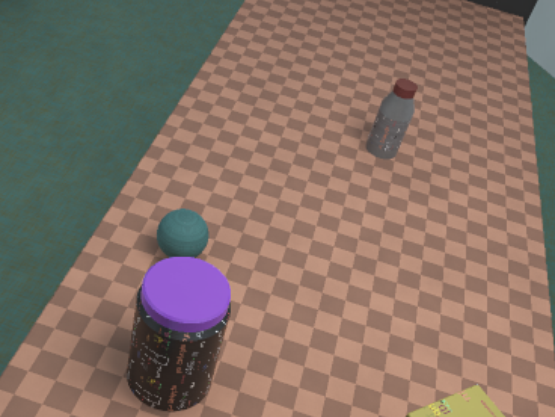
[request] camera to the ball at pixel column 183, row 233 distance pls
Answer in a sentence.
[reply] The ball at pixel column 183, row 233 appears at a camera distance of 746 mm.
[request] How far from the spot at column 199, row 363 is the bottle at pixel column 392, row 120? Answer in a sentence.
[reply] The estimated distance from the spot at column 199, row 363 to the bottle at pixel column 392, row 120 is 508 mm.
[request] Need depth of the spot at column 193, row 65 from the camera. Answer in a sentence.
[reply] In this image, the depth of the spot at column 193, row 65 is roughly 2721 mm.
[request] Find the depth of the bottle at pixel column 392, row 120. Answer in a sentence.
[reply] In this image, the depth of the bottle at pixel column 392, row 120 is roughly 981 mm.
